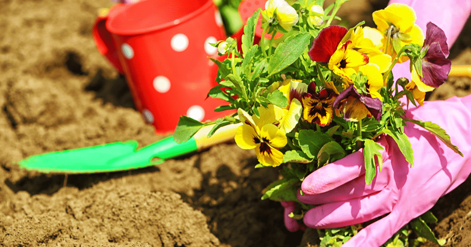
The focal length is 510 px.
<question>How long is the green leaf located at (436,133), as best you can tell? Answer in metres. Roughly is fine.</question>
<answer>0.05</answer>
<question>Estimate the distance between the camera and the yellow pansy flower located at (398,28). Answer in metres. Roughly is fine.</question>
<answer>0.36</answer>
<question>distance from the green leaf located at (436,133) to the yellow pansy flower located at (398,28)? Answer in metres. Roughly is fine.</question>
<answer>0.09</answer>
